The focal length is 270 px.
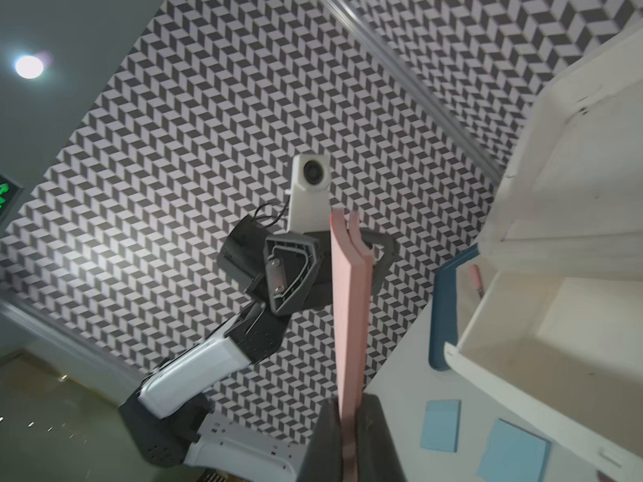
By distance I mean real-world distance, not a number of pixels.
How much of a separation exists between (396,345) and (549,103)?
0.632 m

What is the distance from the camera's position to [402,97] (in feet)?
2.272

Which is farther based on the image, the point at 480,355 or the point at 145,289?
the point at 145,289

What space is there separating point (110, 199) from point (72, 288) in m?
0.211

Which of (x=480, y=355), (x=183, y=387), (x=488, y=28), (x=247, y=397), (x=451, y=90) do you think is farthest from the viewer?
(x=247, y=397)

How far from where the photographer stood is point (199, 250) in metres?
0.657

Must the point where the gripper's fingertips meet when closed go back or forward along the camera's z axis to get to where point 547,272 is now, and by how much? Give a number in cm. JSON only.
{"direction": "forward", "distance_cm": 9.1}

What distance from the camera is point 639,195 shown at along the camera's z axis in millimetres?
158

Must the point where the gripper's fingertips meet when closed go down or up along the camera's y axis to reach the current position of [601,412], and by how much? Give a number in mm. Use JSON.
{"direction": "down", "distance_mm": 54}

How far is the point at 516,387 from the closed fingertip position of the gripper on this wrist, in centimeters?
14.9

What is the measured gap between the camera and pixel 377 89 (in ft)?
2.245

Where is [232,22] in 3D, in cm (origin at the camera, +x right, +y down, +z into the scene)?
(-20.1, -46.1, 63.8)

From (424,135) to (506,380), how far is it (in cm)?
65.1

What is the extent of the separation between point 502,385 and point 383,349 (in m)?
0.603

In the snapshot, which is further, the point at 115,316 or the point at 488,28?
the point at 115,316

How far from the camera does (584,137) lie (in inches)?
9.11

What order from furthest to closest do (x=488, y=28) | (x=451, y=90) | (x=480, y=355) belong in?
(x=451, y=90) > (x=488, y=28) > (x=480, y=355)

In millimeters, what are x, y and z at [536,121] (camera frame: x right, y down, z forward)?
(216, -112, 265)

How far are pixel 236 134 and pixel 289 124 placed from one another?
4.98 inches

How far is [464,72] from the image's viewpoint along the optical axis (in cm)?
56.7

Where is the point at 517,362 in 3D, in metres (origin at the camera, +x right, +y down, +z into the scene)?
(0.181, 0.105, 0.236)

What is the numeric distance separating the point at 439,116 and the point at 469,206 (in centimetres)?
24.0

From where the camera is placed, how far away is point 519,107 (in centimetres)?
53.4

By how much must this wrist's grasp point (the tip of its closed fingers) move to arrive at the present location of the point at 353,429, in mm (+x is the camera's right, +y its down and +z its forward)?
(4, -4, -18)

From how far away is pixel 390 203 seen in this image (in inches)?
28.05

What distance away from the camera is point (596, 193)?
0.186m

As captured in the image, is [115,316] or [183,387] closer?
[183,387]
